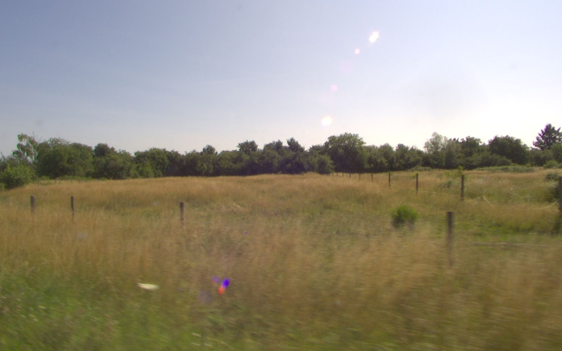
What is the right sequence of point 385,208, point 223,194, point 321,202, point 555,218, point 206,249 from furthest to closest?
point 223,194
point 321,202
point 385,208
point 555,218
point 206,249

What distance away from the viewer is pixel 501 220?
1446 centimetres

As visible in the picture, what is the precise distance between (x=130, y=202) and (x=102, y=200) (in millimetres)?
1883

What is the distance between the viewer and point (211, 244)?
30.3 ft

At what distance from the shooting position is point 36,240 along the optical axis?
22.9ft

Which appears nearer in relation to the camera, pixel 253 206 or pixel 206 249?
pixel 206 249

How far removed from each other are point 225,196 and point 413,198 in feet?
45.2

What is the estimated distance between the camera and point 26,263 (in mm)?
6910

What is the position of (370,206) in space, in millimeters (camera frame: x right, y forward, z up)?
(5358, 22820, -1773)

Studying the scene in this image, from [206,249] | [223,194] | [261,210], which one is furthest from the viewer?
[223,194]

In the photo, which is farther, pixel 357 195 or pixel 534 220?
pixel 357 195

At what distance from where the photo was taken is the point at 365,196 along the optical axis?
25.6 m

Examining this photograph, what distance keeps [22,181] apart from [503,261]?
55.8 metres

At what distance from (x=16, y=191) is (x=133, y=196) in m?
21.9

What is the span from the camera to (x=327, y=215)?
20.1 meters

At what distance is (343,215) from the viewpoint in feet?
59.3

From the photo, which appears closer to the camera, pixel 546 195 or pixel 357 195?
pixel 546 195

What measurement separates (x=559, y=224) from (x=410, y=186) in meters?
21.7

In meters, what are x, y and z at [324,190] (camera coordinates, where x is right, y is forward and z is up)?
(3.41, 30.18, -1.16)

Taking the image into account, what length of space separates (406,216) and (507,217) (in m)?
3.55

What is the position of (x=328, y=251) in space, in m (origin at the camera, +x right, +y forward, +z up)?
(1.41, 11.22, -2.15)

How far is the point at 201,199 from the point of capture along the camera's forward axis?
2616 centimetres

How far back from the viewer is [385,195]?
24527 millimetres
